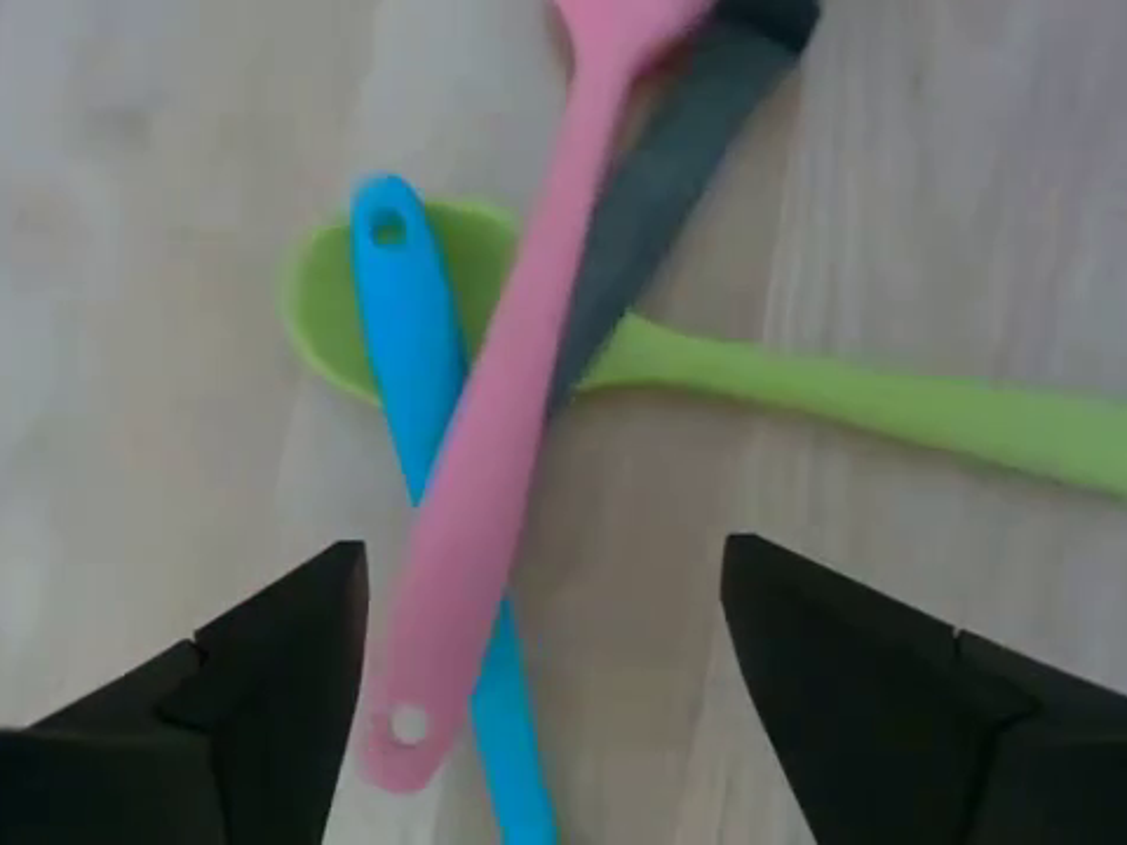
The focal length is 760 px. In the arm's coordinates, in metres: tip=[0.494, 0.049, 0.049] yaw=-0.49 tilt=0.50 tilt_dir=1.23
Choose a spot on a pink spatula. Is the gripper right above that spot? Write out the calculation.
Pink spatula: pixel (498, 400)
Spot straight below the gripper: (537, 556)
Offset right in the image: about -0.007 m
Offset up in the image: about 0.027 m
Image right, in the arm's axes = (cos(yaw), sin(yaw)) = (cos(-0.49), sin(-0.49)) = (0.882, -0.471)
Image up, in the arm's axes = (-sin(yaw), cos(yaw)) = (0.471, 0.882)
Move = offset right * image right + offset up * image up = -0.007 * (0.882, -0.471) + 0.027 * (0.471, 0.882) = (0.007, 0.027) m
Goal = tip + move = (0.494, 0.049) + (0.007, 0.027) = (0.501, 0.076) m
Distance to move = sqrt(0.007^2 + 0.027^2) = 0.028 m
Lined up (within 0.02 m)? 0.028 >= 0.02, so no
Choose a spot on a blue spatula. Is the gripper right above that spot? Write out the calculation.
Blue spatula: pixel (412, 341)
Spot straight below the gripper: (537, 556)
Offset right in the image: about -0.023 m
Offset up in the image: about 0.040 m
Image right, in the arm's axes = (cos(yaw), sin(yaw)) = (cos(-0.49), sin(-0.49)) = (0.882, -0.471)
Image up, in the arm's axes = (-sin(yaw), cos(yaw)) = (0.471, 0.882)
Move = offset right * image right + offset up * image up = -0.023 * (0.882, -0.471) + 0.040 * (0.471, 0.882) = (-0.001, 0.046) m
Goal = tip + move = (0.494, 0.049) + (-0.001, 0.046) = (0.493, 0.095) m
Distance to move = sqrt((-0.001)^2 + 0.046^2) = 0.046 m
Lined up (within 0.02 m)? 0.046 >= 0.02, so no
